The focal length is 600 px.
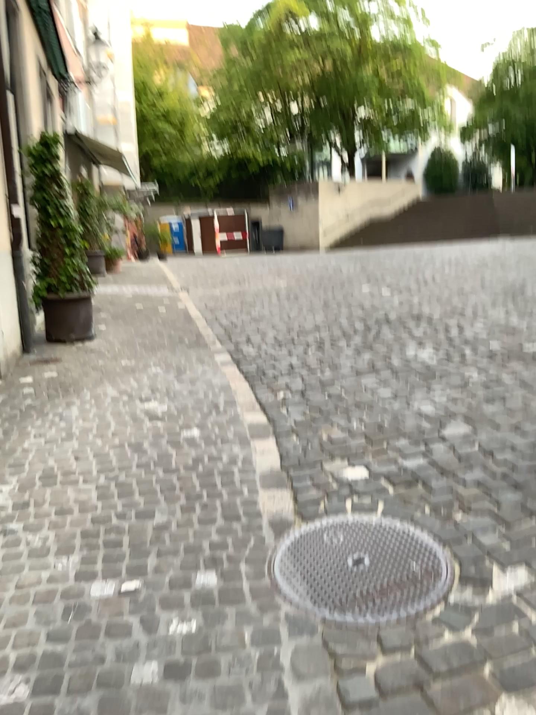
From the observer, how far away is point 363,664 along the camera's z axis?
189 cm

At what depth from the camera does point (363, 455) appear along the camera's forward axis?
11.2 feet

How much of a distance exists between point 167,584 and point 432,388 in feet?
9.07

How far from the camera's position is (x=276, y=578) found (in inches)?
92.1

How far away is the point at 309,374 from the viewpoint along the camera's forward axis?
16.4ft

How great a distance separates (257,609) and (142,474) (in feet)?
4.03

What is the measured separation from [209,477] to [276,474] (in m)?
0.36

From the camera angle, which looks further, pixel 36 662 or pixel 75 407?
pixel 75 407

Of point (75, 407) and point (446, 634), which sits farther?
point (75, 407)

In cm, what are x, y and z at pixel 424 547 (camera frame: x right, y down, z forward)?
(65, 80, 248)

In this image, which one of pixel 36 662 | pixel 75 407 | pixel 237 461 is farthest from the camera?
pixel 75 407

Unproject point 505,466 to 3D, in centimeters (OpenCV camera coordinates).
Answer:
(123, 58, 311)

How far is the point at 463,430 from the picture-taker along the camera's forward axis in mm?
3633

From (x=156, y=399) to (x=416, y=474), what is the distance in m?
2.08

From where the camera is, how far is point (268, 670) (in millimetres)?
1872

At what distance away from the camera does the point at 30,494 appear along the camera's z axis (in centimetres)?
298

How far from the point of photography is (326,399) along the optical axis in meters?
4.40

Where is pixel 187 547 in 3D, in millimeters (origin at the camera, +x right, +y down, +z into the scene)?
(-350, 819, 2543)

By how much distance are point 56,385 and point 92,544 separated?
8.24 ft

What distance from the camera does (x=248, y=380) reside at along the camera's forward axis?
4906 mm

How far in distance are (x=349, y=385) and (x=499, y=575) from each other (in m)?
2.49

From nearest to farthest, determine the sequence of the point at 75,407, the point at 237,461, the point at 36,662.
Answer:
the point at 36,662 < the point at 237,461 < the point at 75,407
